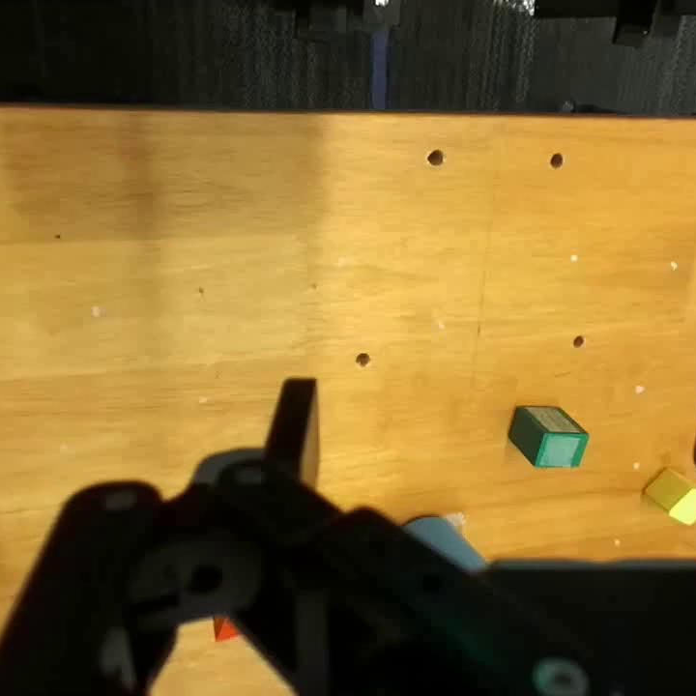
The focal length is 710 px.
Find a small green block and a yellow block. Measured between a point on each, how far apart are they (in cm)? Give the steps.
Small green block: pixel (550, 438), depth ≈ 48.7 cm
Yellow block: pixel (675, 494), depth ≈ 58.3 cm
Gap across the image ≈ 13.7 cm
Depth gap = 58.3 - 48.7 = 9.6 cm
Straight-line distance = √(gap across the image² + depth gap²) = √(13.7² + 9.6²) = 16.7 cm
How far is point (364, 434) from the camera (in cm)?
48.0
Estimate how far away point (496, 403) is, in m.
0.499
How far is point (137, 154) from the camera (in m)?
0.368
